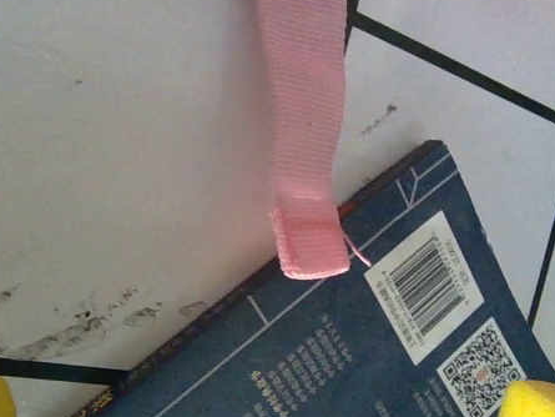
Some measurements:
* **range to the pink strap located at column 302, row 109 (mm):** 125
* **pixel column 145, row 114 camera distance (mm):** 108
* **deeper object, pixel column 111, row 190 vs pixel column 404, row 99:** pixel column 404, row 99
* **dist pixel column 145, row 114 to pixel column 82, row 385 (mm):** 63
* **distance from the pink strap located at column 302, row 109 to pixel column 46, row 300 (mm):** 75
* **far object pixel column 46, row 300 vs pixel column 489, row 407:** pixel column 489, row 407
